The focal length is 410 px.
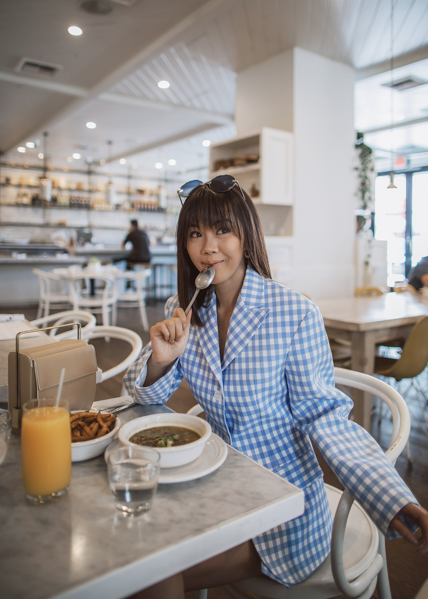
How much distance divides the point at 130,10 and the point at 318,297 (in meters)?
3.55

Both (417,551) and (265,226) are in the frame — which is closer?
(417,551)

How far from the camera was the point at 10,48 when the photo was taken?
15.6 ft

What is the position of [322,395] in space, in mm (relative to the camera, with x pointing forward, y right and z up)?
(962, 256, -226)

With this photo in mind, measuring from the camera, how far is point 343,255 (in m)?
5.14

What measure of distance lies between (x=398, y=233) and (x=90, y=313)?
9.12 meters

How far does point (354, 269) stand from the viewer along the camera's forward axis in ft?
17.4

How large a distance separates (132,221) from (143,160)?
11.1 feet

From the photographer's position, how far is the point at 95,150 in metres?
9.75

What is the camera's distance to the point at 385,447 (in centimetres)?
247

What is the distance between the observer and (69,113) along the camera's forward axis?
6.82 m

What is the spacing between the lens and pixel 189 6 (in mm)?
3789

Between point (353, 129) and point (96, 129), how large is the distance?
513 cm

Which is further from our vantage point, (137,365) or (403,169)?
(403,169)

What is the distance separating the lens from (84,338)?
185cm

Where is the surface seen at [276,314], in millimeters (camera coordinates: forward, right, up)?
(1052, 161, -39)

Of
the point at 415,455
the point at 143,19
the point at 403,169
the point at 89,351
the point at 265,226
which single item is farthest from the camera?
the point at 403,169

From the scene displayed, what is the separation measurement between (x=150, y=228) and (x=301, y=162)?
721 centimetres

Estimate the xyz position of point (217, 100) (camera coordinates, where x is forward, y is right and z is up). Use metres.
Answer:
(6.26, 0.05, 3.04)

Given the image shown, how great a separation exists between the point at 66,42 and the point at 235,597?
535 cm

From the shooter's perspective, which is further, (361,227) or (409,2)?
(361,227)

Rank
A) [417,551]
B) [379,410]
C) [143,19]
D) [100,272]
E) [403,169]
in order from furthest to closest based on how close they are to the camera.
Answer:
[403,169]
[100,272]
[143,19]
[379,410]
[417,551]

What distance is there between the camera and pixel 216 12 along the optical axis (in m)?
3.72
